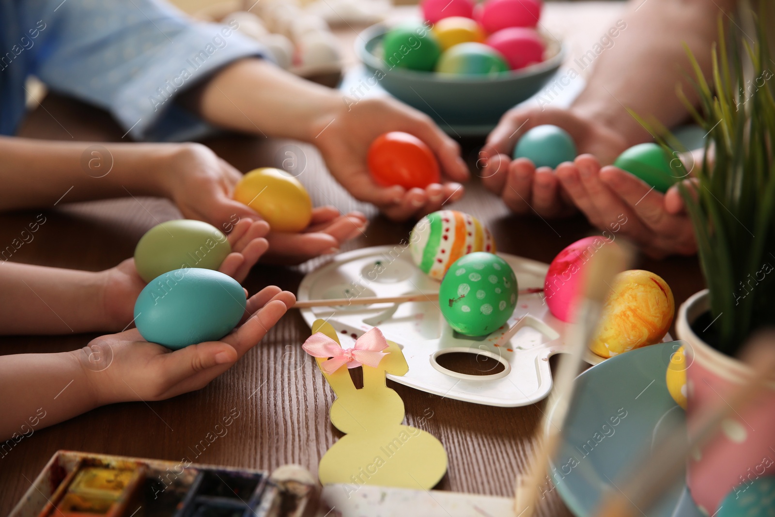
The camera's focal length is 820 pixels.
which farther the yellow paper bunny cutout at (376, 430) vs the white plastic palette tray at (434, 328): white plastic palette tray
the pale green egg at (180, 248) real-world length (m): 0.054
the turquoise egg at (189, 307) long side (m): 0.056
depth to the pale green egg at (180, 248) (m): 0.467
